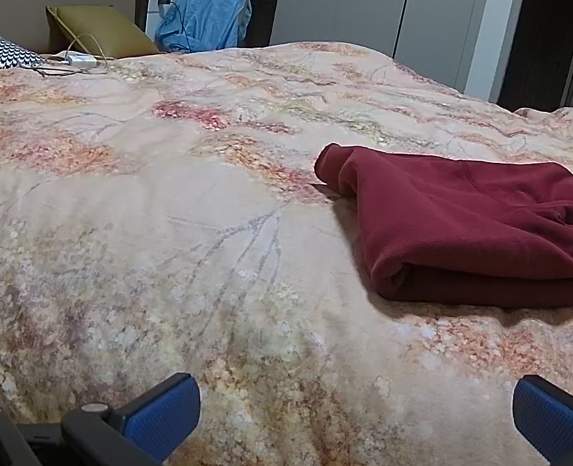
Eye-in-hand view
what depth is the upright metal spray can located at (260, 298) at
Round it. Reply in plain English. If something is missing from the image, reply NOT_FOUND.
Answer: NOT_FOUND
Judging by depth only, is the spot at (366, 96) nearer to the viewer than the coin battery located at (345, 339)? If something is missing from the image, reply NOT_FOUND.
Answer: NOT_FOUND
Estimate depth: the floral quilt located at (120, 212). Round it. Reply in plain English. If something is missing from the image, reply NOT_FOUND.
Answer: Close to 37cm.
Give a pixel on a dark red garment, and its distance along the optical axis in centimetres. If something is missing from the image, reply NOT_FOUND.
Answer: (474, 232), 33cm
